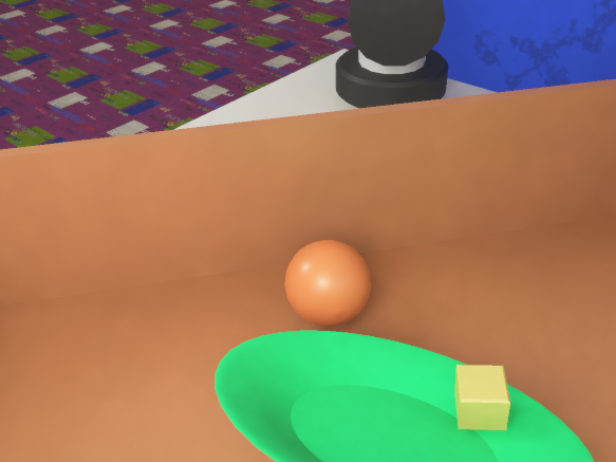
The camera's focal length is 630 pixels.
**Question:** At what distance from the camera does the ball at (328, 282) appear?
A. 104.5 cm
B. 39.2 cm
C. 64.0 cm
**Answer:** B

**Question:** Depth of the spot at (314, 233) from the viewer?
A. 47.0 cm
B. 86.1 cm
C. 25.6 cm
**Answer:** A

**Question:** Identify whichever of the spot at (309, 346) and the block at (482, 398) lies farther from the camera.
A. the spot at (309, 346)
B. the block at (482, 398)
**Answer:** A

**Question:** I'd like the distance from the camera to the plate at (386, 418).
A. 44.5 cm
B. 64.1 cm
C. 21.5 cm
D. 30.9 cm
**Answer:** D

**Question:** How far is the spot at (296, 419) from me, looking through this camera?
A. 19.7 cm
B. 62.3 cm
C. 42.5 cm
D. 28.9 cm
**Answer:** D

